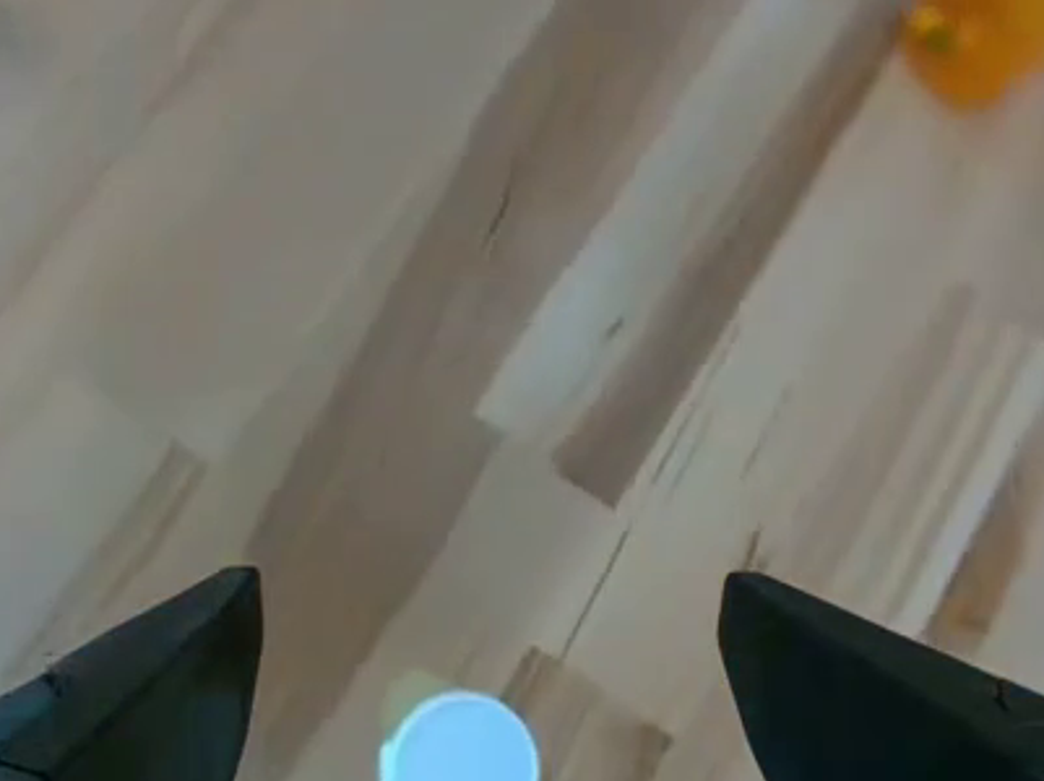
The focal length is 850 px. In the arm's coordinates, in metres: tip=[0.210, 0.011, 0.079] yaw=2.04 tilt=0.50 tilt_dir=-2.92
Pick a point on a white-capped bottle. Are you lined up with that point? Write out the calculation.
White-capped bottle: at (459, 769)
Where the gripper would land: (424, 599)
Error right in the image ≈ 0.009 m
Error up in the image ≈ -0.040 m
Image right, in the arm's axes = (cos(yaw), sin(yaw)) = (cos(2.04), sin(2.04)) = (-0.452, 0.892)
Image up, in the arm's axes = (-sin(yaw), cos(yaw)) = (-0.892, -0.452)
Move = error right · image right + error up · image up = 0.009 · (-0.452, 0.892) + (-0.040) · (-0.892, -0.452) = (0.032, 0.026) m
Target = tip + move = (0.210, 0.011) + (0.032, 0.026) = (0.242, 0.037) m
Distance to move = √(0.032² + 0.026²) = 0.041 m
Lined up (within 0.02 m)? 0.041 ≥ 0.02, so no
